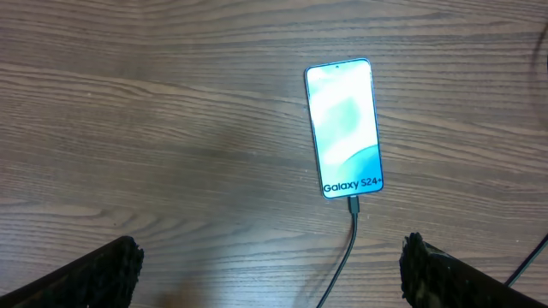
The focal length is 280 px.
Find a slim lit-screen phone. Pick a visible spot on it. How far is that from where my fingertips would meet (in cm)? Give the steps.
Where the fingertips would meet: pixel (271, 252), depth ≈ 9.5 cm
Slim lit-screen phone: pixel (342, 128), depth ≈ 32.6 cm
Forward = object depth - fingertip depth = 32.6 - 9.5 = 23.1 cm
Right of the fingertips ≈ 8.1 cm
Down from the fingertips ≈ -6.4 cm
Straight-line distance = √(forward² + right² + down²) = √(23.1² + 8.1² + (-6.4)²) = 25.3 cm
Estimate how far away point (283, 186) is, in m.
0.342
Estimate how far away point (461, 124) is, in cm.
33.6
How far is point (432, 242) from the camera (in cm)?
35.3
